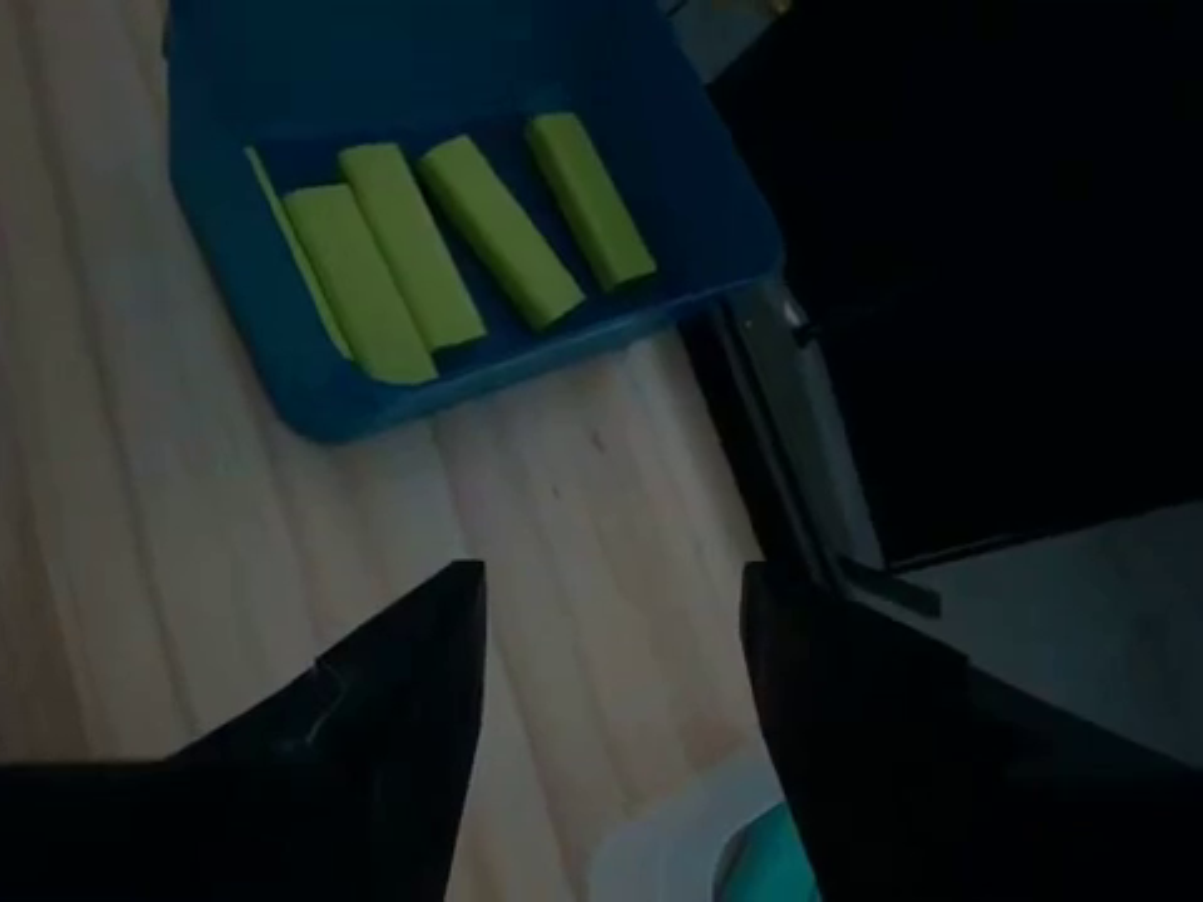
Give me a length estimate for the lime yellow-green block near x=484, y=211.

Approx. 2.9 inches.

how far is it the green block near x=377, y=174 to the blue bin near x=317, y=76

Approx. 1.4 inches.

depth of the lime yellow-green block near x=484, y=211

Approx. 11.6 inches.

